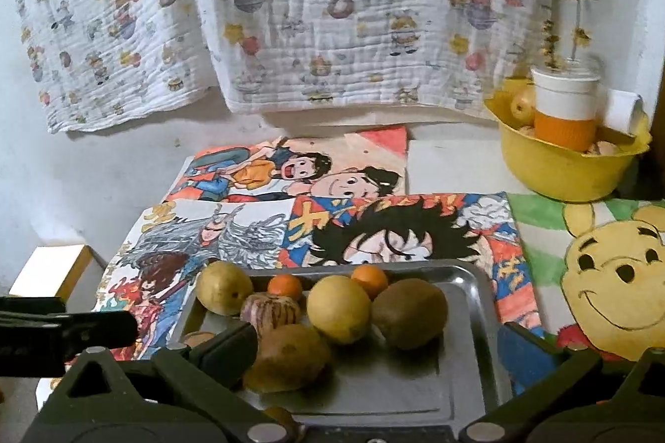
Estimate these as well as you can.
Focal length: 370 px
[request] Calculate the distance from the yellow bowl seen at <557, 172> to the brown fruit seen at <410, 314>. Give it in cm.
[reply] roughly 23.7 cm
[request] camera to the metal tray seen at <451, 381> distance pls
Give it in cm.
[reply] roughly 27.7 cm
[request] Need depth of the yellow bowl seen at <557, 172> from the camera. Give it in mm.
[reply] roughly 377 mm
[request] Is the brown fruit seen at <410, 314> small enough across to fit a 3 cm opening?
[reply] no
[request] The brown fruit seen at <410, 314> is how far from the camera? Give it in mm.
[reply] roughly 286 mm
